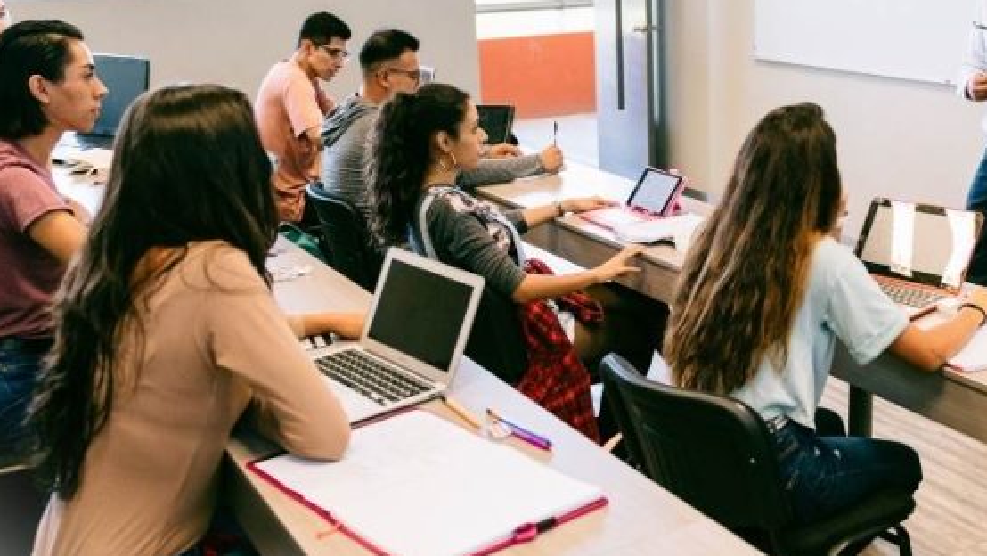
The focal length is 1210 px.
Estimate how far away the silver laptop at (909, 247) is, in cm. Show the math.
Opposite edges: (854, 250), (974, 250)
Actual size parallel to the image plane ≈ 25.8 cm
Size in the image = 974 - 854 = 120 px
Depth = focal length · actual size / size in the image = 1210 · 25.8 / 120 = 260.1 cm
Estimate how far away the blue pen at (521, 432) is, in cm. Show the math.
Opposite edges: (484, 416), (551, 451)
Actual size parallel to the image plane ≈ 11.6 cm
Size in the image = √((551 - 484)² + (451 - 416)²) = 76 px
Depth = focal length · actual size / size in the image = 1210 · 11.6 / 76 = 184.7 cm
